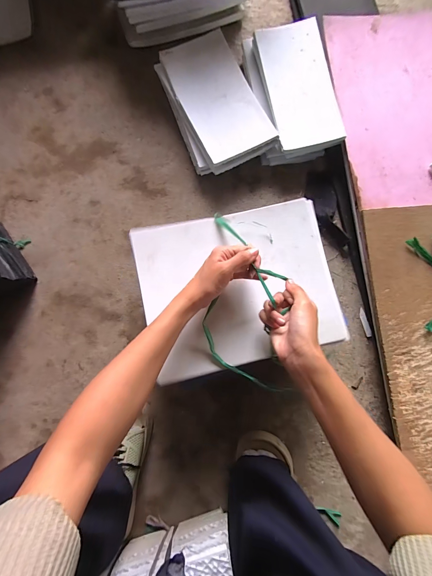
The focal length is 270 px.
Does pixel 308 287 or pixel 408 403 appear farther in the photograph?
pixel 408 403

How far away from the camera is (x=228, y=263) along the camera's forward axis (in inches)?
13.53

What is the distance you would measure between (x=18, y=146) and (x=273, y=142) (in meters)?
0.573

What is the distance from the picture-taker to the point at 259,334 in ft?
1.321

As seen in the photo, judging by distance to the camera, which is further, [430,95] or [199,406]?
[430,95]

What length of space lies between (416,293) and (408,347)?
4.20 inches

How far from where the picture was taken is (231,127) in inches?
23.19

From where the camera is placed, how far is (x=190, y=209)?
0.610 metres

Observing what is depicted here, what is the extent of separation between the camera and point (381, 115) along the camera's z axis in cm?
60.2

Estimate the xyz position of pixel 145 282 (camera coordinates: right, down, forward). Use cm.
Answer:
(-10.6, -0.8, 41.1)

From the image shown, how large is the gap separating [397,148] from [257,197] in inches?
12.47

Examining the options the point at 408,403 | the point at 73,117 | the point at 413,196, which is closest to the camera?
the point at 408,403

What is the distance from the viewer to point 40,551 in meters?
0.172

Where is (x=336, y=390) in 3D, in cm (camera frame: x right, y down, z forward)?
(13.0, 11.1, 29.7)

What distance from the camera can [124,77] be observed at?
26.33 inches

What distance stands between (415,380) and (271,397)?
0.861ft

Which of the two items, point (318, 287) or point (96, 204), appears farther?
point (96, 204)

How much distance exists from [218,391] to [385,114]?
27.36 inches

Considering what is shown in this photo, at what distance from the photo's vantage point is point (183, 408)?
0.545 meters

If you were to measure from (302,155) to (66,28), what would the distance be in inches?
26.22

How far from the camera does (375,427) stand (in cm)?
28.6

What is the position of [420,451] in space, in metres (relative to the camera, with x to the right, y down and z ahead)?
(0.352, 0.282, 0.474)

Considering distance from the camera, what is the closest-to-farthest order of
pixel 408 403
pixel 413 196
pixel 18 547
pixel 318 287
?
pixel 18 547
pixel 318 287
pixel 408 403
pixel 413 196
